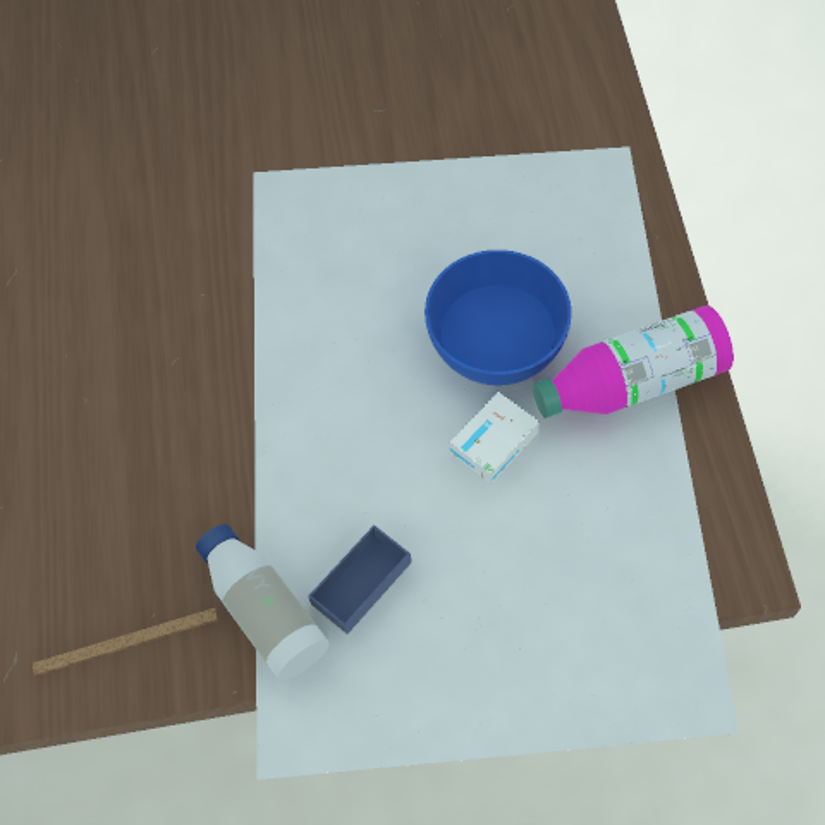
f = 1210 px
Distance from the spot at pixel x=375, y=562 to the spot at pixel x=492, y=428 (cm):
14.1 centimetres
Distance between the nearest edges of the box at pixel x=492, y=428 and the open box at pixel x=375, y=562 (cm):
9.0 centimetres
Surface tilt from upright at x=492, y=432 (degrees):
90°
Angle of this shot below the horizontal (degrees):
63°
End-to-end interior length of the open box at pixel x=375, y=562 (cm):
7.0 centimetres
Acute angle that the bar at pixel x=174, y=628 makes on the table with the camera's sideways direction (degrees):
17°
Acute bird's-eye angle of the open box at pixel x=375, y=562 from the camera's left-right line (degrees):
49°
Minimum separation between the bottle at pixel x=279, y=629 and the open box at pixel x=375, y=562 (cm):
0.8 centimetres
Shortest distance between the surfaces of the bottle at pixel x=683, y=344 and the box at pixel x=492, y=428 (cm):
0.5 centimetres
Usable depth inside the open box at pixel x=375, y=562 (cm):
1.8 centimetres
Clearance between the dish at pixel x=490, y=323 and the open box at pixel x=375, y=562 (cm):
14.6 centimetres
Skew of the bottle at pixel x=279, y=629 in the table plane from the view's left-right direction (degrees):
53°
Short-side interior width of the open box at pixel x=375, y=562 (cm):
3.3 centimetres
